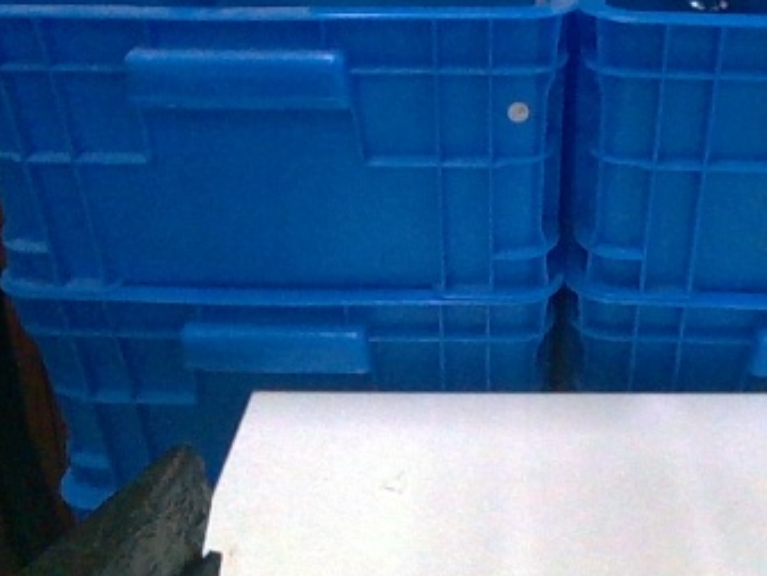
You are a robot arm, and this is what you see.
> How far ahead of your fingertips is the blue crate near (233,85), counting only the way the gripper faces? [metres] Answer in JSON.
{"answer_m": 0.335}
> Would you say the blue crate near (233,85) is left or right of the gripper? Answer in JSON.
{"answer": "left"}
